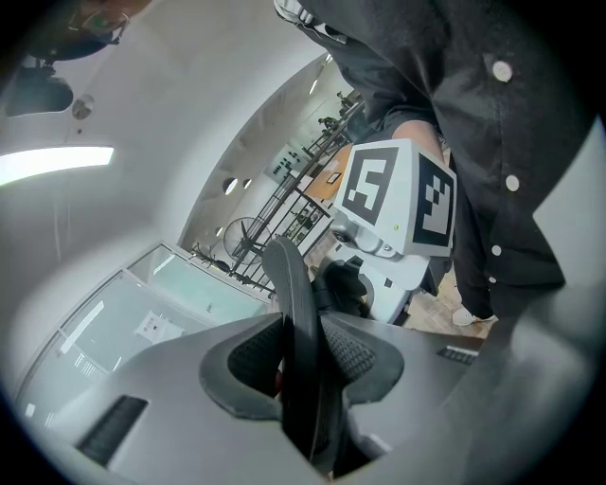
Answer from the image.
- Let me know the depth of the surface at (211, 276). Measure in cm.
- About 229.7 centimeters.
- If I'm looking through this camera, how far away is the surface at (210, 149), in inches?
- About 69.3 inches.
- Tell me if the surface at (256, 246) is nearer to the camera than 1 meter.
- No.
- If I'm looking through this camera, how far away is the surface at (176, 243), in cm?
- About 214.0 centimeters.
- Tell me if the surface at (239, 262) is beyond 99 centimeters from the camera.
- Yes.
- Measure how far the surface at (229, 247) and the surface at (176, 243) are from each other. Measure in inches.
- About 45.1 inches.
